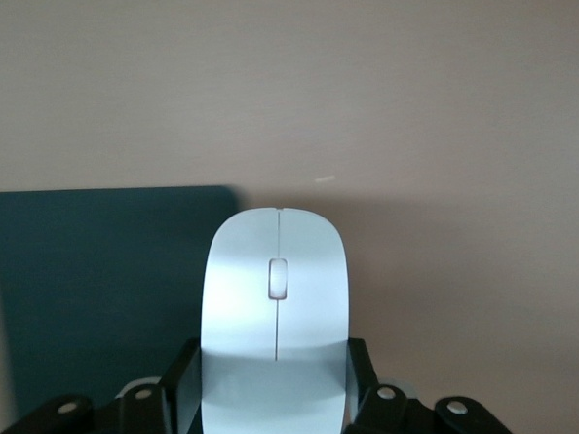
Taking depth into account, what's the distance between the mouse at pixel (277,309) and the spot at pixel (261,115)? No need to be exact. 130 mm.
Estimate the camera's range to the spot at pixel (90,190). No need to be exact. 237 mm.
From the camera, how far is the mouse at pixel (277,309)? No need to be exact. 147 mm.
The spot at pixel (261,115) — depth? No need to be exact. 231 mm.
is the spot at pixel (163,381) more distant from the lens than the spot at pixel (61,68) No.
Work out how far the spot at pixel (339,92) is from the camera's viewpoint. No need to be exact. 229 mm.
